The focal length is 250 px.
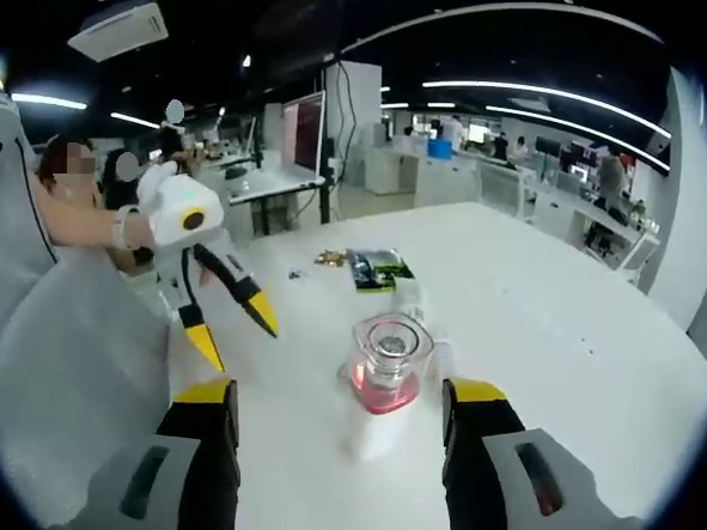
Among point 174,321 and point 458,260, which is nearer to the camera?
point 174,321

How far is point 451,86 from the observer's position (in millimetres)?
4129

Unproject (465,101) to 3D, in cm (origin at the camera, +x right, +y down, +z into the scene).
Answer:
(245.3, -352.1, 423.6)

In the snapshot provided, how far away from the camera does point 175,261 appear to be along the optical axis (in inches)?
8.37

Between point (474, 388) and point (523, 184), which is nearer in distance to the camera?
point (474, 388)

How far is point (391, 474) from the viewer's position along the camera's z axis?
7.06 inches

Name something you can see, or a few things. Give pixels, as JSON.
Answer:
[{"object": "mesh chair", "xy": [58, 378]}]

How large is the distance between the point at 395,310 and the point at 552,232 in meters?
2.116

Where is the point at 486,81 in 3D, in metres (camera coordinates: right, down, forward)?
(2.649, -3.591, 3.501)

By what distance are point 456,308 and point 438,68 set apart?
5.392 meters

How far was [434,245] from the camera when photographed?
2.052 feet

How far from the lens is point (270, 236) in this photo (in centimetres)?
65.3

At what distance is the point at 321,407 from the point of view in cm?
24.9

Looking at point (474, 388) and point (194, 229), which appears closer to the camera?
point (474, 388)

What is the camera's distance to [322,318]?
0.380 m

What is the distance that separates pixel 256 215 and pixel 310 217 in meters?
0.454

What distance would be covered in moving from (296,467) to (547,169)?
17.406ft

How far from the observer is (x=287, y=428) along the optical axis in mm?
221
